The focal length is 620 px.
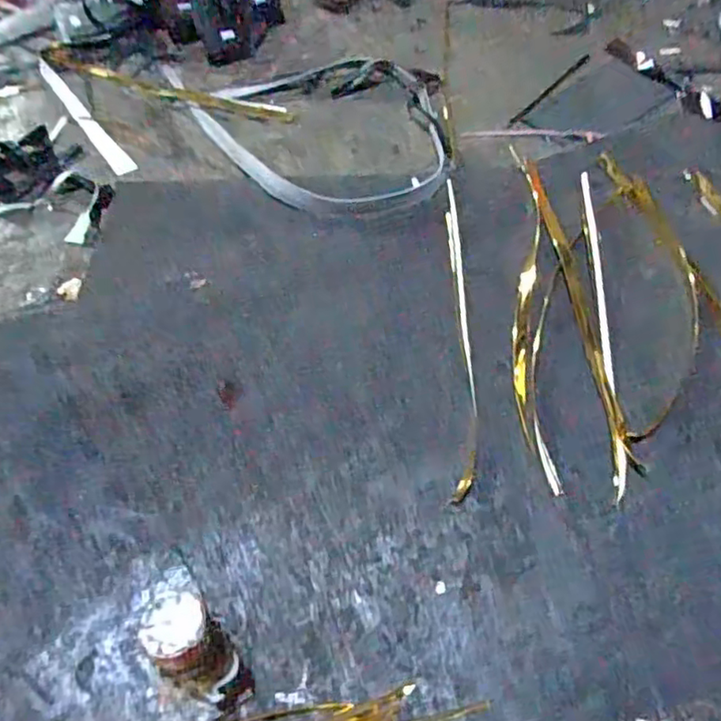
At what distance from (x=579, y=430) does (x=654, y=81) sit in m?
0.674

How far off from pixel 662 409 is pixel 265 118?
75.5 centimetres

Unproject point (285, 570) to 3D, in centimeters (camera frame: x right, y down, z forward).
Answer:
(-7.6, 21.3, 62.5)

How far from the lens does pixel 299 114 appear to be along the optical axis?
40.17 inches

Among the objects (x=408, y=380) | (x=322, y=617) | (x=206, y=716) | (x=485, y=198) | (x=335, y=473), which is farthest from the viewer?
(x=485, y=198)

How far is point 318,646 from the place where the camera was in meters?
0.590

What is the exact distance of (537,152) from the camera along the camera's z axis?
0.902 meters

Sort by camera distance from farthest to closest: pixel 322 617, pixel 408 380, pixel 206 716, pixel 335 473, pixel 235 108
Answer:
pixel 235 108, pixel 408 380, pixel 335 473, pixel 322 617, pixel 206 716

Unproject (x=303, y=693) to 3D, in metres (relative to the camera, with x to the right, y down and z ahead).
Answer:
(-0.053, 0.308, 0.569)

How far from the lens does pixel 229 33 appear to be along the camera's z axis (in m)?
1.093

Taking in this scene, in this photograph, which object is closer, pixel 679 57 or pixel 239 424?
pixel 239 424

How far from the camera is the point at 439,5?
1.202 meters

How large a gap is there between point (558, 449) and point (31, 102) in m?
0.989

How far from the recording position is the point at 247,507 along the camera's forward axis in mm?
662

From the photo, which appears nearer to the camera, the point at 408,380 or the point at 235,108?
the point at 408,380

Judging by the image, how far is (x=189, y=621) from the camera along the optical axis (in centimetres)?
44.9

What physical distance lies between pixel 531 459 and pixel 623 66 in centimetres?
74.8

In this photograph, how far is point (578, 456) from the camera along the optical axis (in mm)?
666

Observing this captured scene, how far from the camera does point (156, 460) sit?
693mm

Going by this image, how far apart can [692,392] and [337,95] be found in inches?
28.35

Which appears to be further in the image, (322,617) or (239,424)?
(239,424)

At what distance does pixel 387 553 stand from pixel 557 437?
22.6cm

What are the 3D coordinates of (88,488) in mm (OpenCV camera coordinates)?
(-293, 138, 664)
